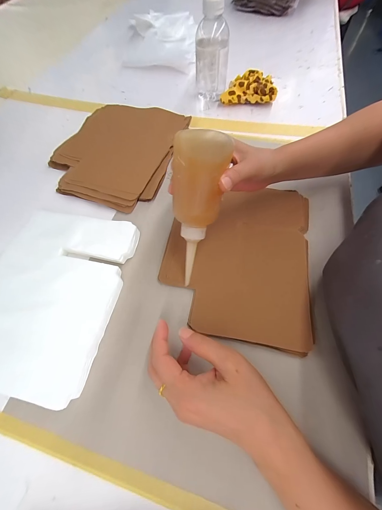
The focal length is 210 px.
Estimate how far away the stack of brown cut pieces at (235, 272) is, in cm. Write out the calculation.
Endpoints: (278, 189), (278, 350)
Real span ≈ 22.7 cm
Span in pixels = 350 - 189 = 161 px
Distance = focal length · real span / span in pixels = 210 · 22.7 / 161 = 29.6 cm
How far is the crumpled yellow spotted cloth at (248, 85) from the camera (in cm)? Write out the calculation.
Endpoints: (221, 95), (277, 93)
Real span ≈ 12.7 cm
Span in pixels = √((277 - 221)² + (95 - 93)²) = 56 px
Distance = focal length · real span / span in pixels = 210 · 12.7 / 56 = 47.6 cm
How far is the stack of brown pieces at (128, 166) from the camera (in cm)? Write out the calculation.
Endpoints: (53, 151), (161, 184)
Real span ≈ 22.3 cm
Span in pixels = √((161 - 53)² + (184 - 151)²) = 113 px
Distance = focal length · real span / span in pixels = 210 · 22.3 / 113 = 41.4 cm
